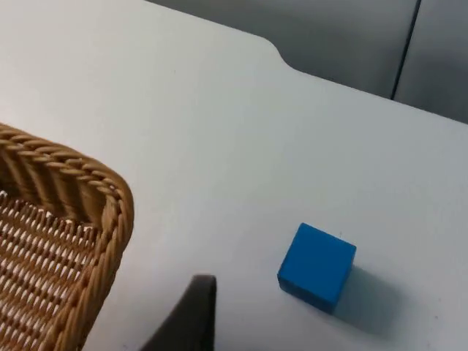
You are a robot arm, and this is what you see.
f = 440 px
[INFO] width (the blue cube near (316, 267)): 5.1 cm.
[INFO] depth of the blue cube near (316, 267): 36.0 cm.
